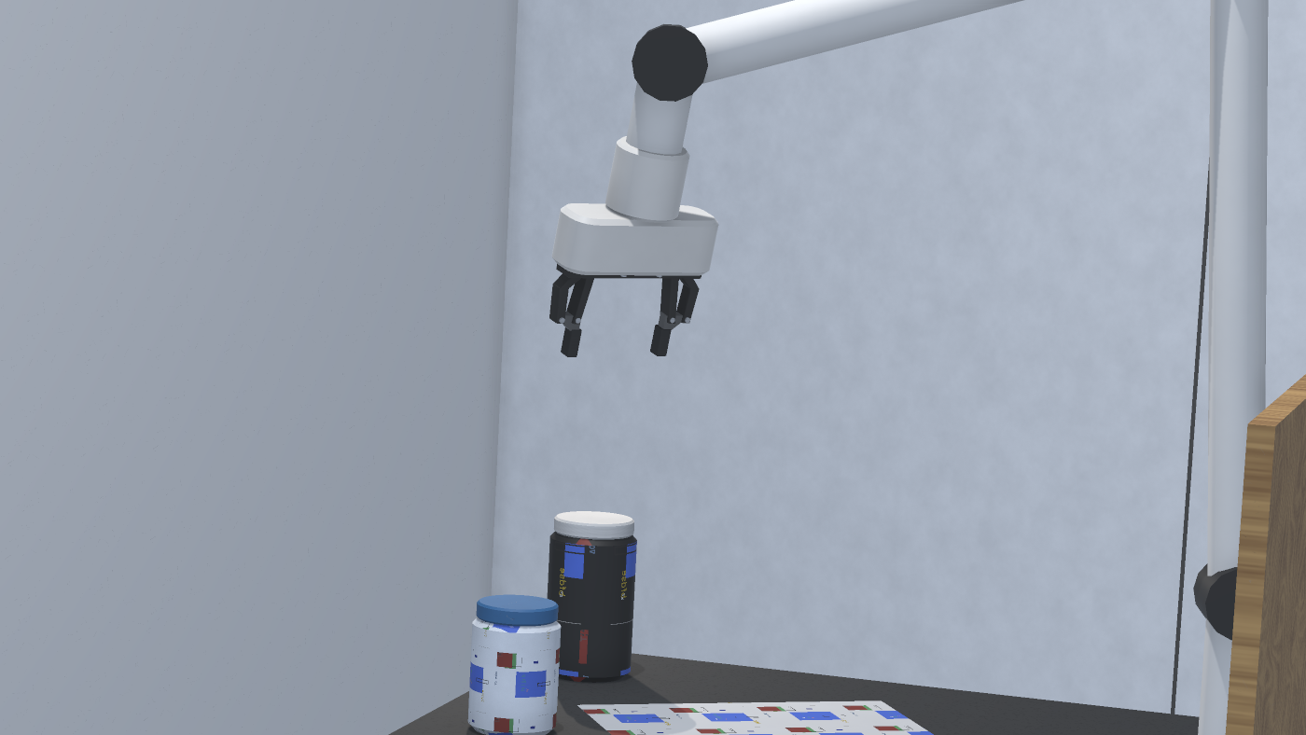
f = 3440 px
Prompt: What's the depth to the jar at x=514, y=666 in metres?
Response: About 3.0 metres from the camera.

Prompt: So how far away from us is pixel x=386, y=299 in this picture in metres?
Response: Roughly 6.2 metres from the viewpoint.

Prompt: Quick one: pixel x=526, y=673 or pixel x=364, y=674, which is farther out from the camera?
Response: It would be pixel x=364, y=674.

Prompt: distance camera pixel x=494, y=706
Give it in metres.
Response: The camera is 3.0 metres from pixel x=494, y=706.

